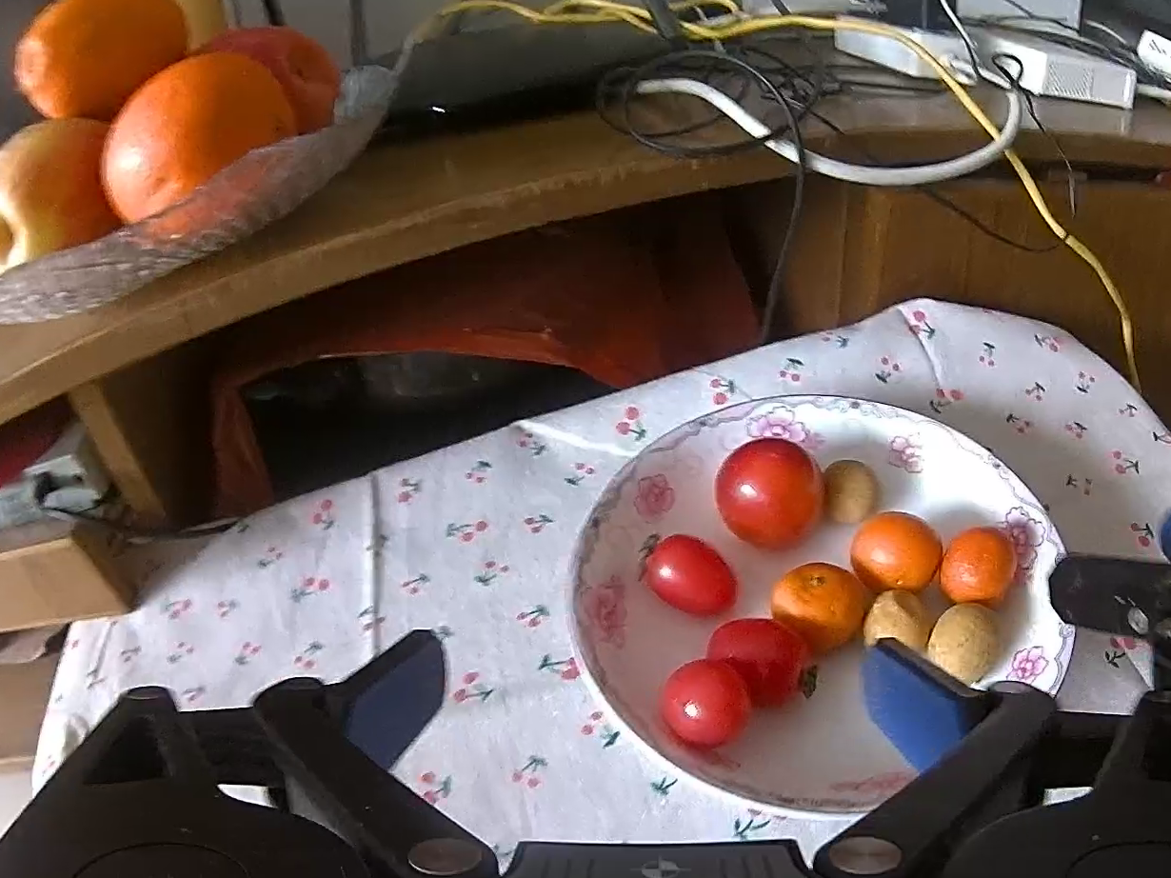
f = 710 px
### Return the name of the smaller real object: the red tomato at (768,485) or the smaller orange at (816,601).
The smaller orange

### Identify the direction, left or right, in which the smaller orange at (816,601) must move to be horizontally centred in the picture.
Left

